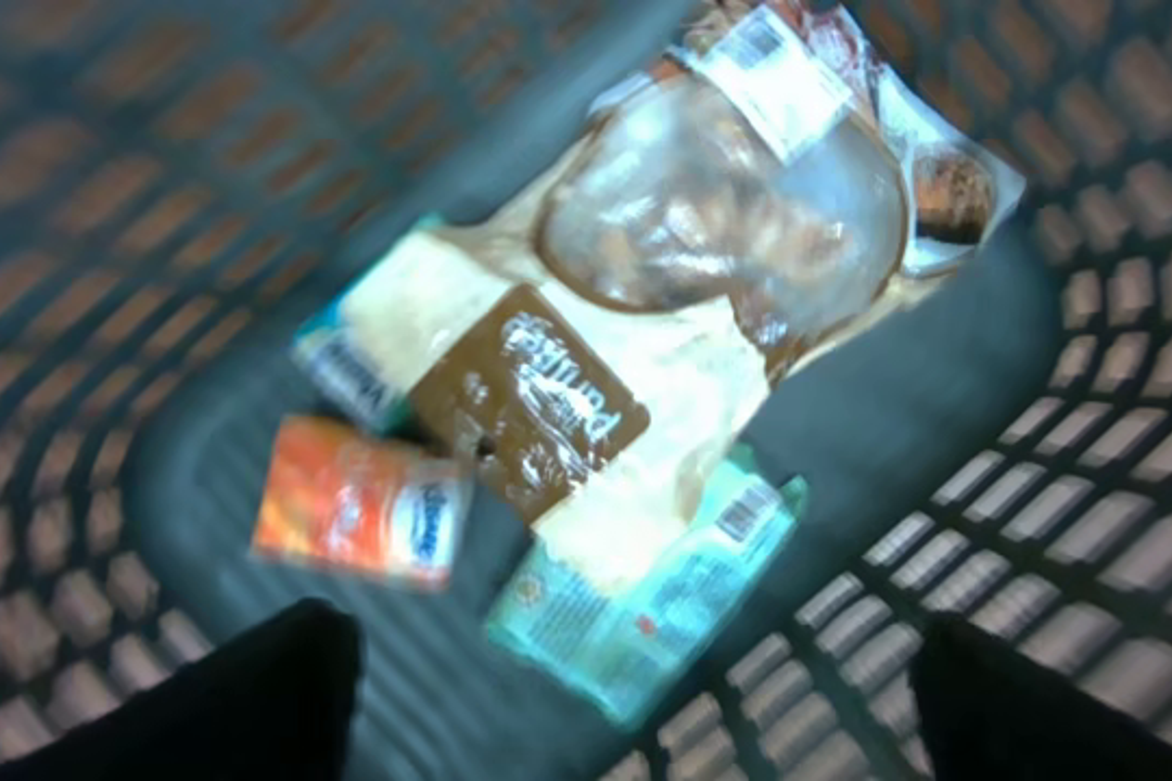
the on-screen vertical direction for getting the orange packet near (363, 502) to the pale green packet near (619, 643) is down
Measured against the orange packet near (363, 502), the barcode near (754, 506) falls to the right in the image.
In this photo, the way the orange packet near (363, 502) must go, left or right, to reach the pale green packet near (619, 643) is right.
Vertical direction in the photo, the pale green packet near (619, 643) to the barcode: up.
